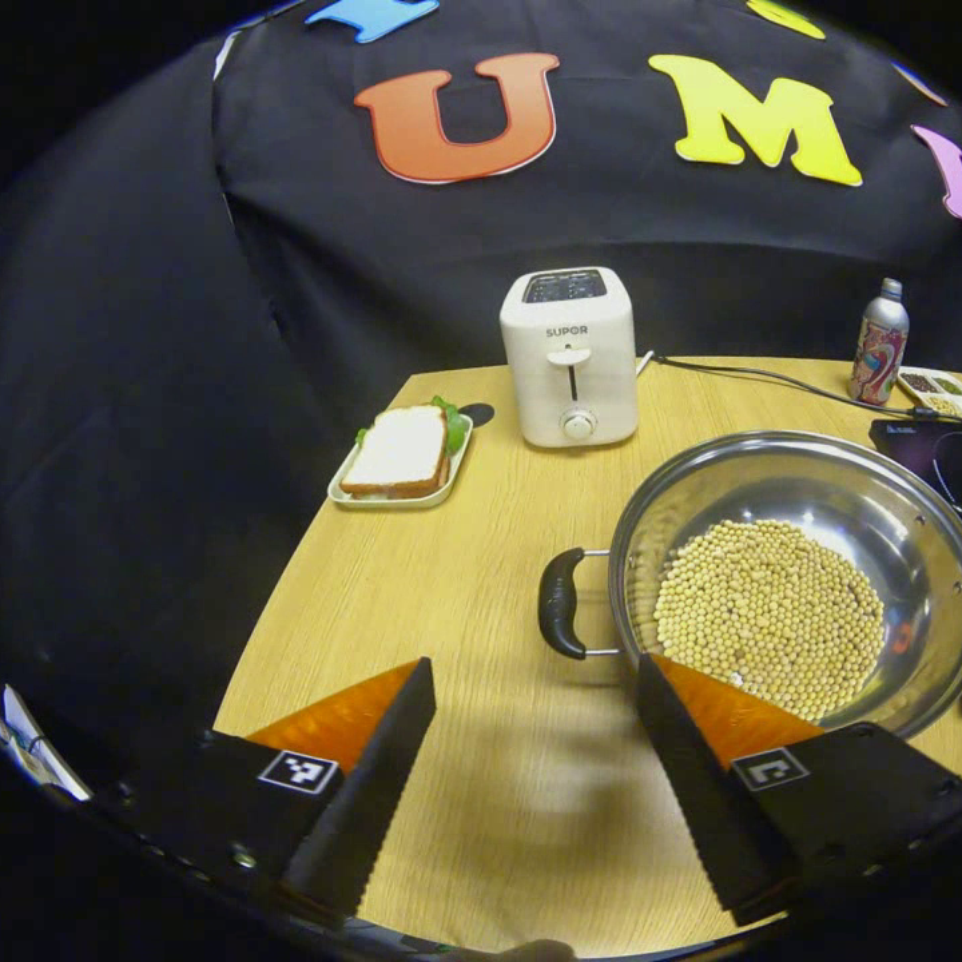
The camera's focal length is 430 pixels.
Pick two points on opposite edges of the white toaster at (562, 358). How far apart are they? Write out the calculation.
Actual size ≈ 10.9 cm
Endpoints: (510, 364), (635, 351)
Size in the image = √((635 − 510)² + (364 − 351)²) = 126 px
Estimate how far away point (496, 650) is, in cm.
26.0
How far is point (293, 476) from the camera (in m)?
0.661
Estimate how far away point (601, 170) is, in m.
0.410
